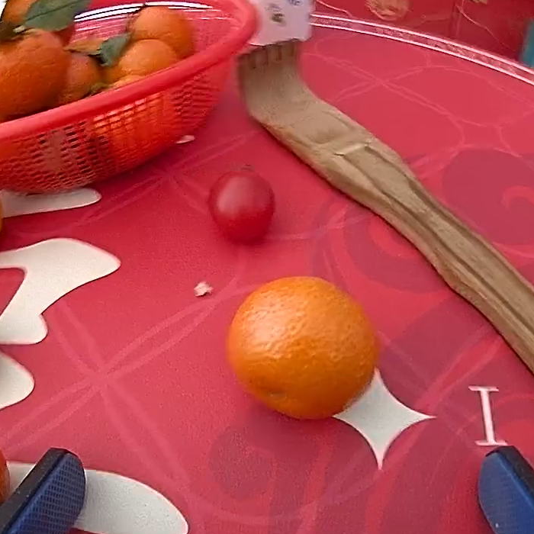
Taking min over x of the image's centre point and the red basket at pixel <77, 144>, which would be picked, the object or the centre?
the object
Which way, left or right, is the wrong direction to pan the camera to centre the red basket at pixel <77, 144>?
right
